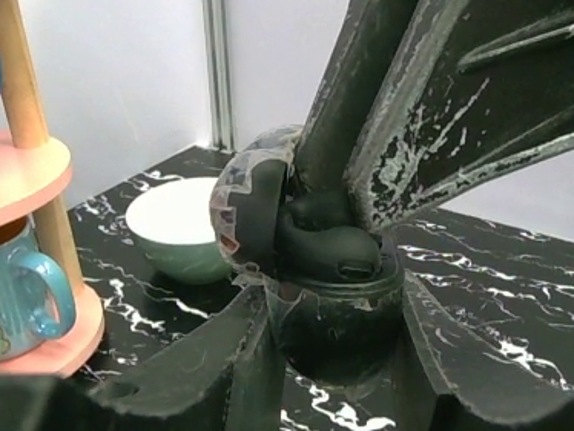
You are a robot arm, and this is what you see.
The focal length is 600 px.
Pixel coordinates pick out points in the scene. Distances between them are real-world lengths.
From the point at (217, 253) to the point at (318, 414) it is 21.1 centimetres.
When the point at (554, 367) and the point at (398, 112) are compared by camera distance, the farther is the point at (554, 367).
Looking through the camera, the point at (333, 313) is about 10.1 centimetres away.
As far as I can tell, the point at (217, 253) is 65.2 centimetres from the camera.
Seen from the camera, the point at (318, 414) lies at a depth of 52.3 centimetres.
In the depth comparison of the point at (450, 290) and the point at (16, 282), the closer one is the point at (16, 282).
The direct distance between the point at (16, 282) and the point at (333, 313) works out to 48.2 centimetres.
